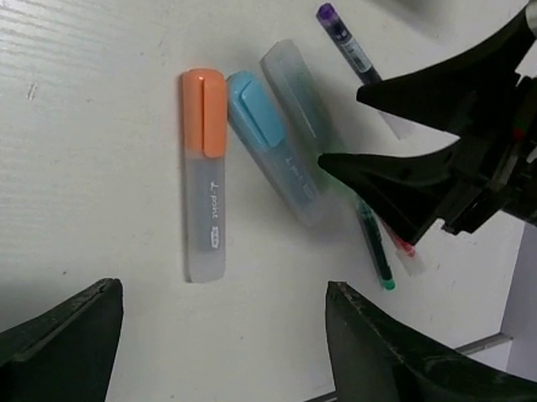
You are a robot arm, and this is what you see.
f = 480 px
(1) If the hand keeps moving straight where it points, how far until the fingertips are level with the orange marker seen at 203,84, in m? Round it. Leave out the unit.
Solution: 0.13
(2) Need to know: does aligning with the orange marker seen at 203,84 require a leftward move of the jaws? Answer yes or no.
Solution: Yes
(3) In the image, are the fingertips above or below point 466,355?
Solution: Above
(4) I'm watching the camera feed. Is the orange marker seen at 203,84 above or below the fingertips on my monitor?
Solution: Above
